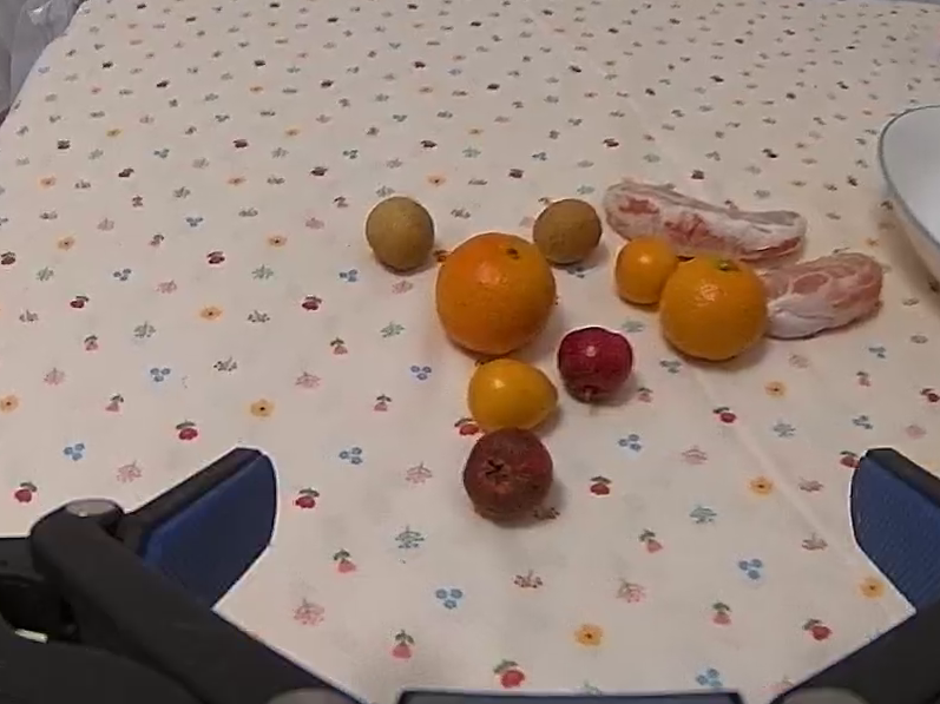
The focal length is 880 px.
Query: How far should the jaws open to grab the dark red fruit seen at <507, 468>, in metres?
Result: ~0.025m
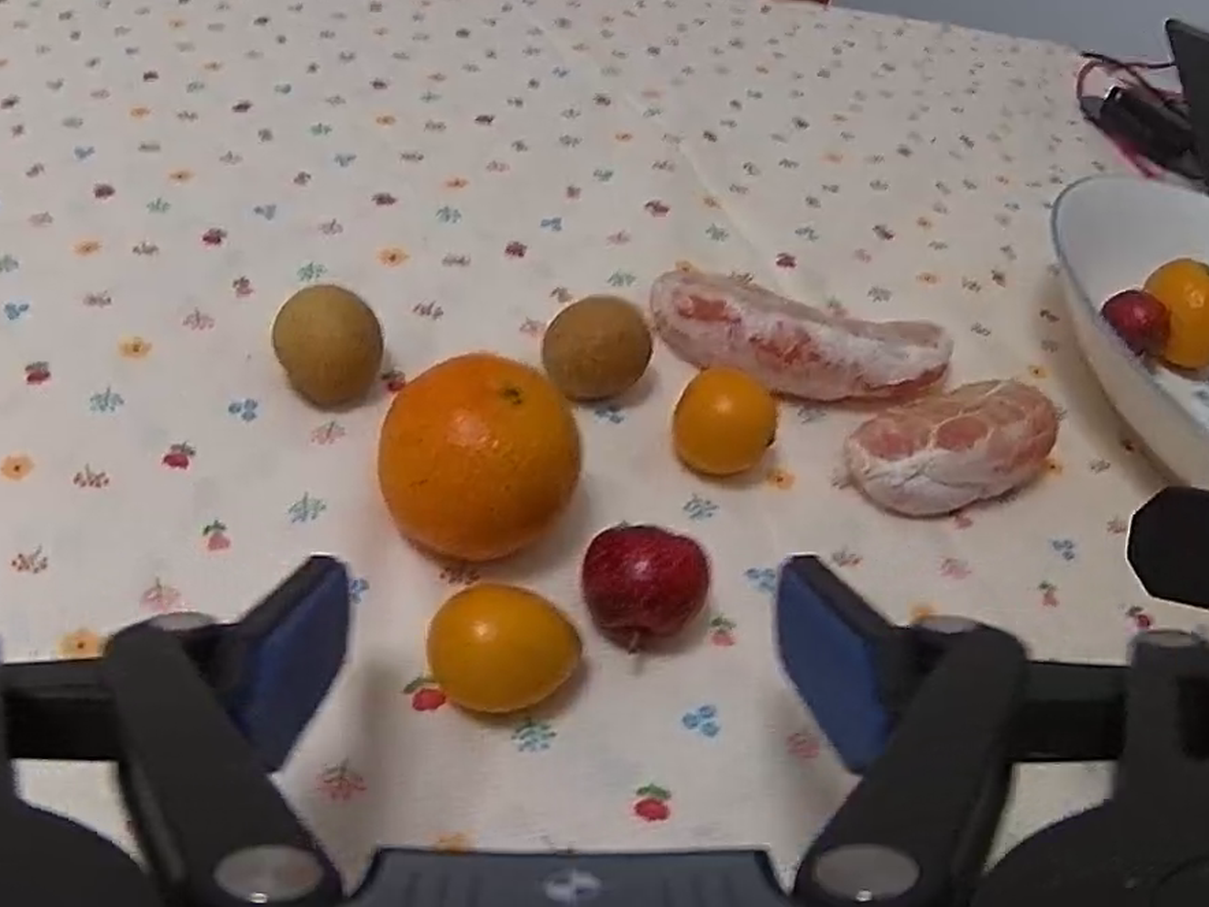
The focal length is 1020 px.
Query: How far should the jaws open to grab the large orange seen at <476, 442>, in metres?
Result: ~0.041m
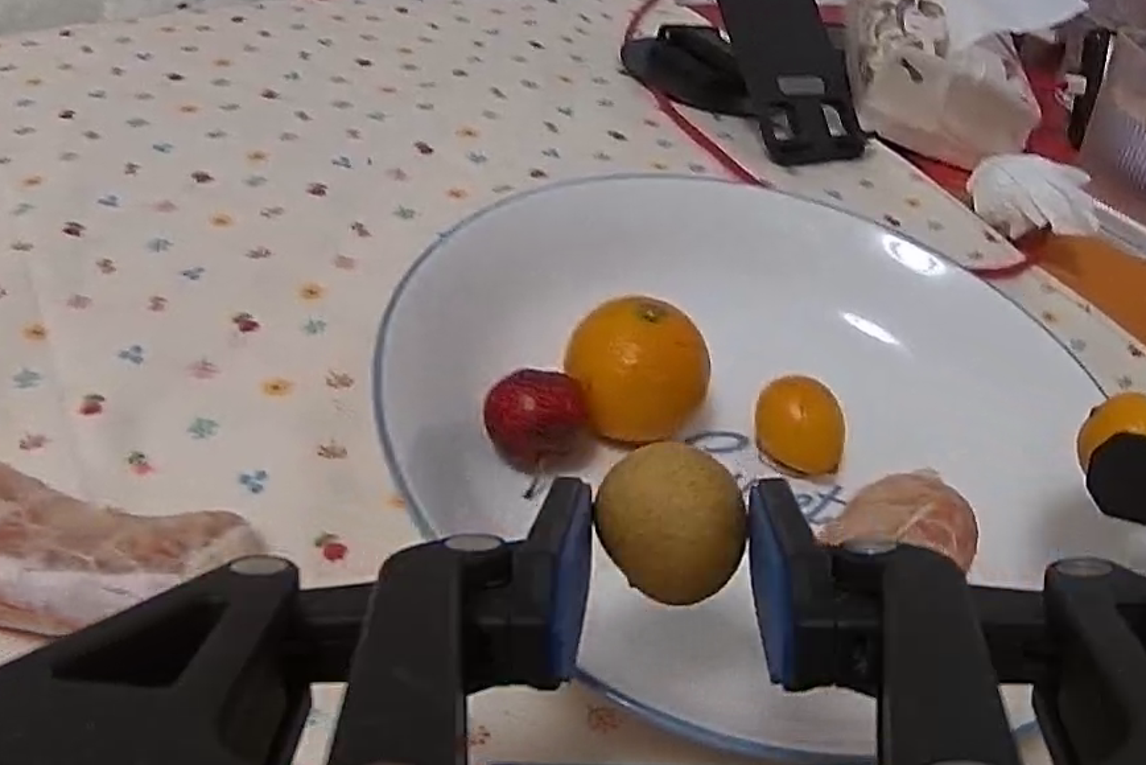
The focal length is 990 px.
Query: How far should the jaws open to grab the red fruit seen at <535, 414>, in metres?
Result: ~0.026m
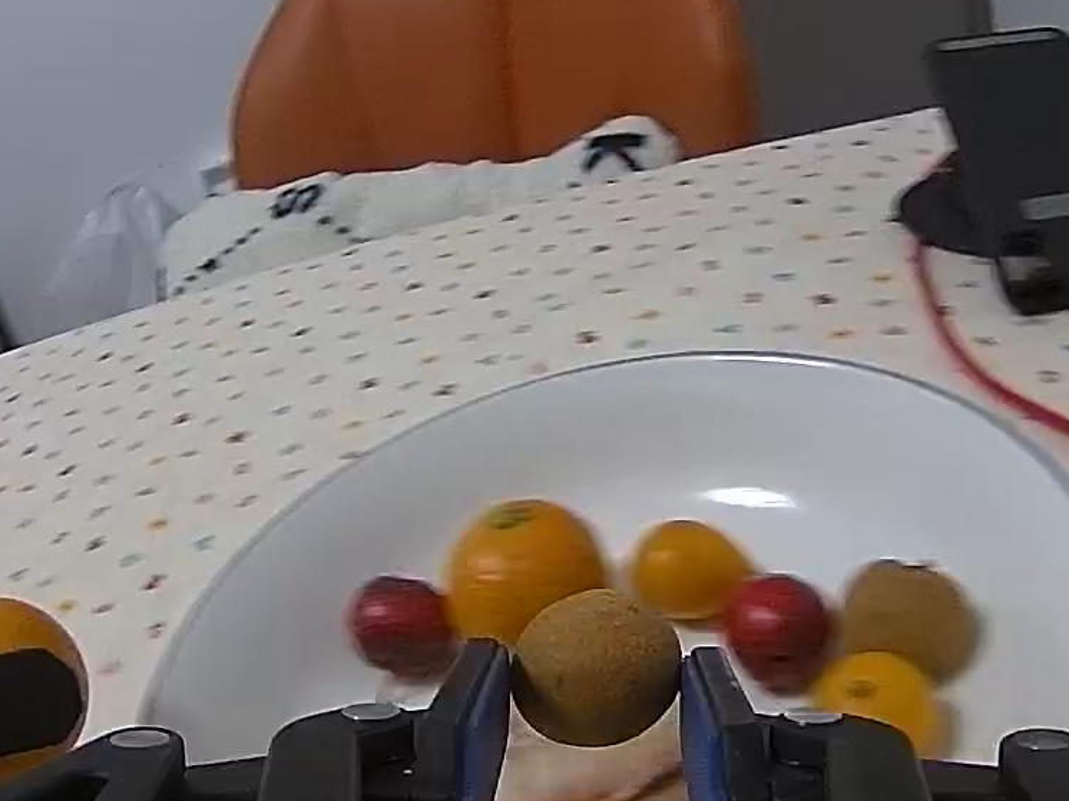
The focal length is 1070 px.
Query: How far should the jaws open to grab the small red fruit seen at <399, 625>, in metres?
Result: ~0.026m
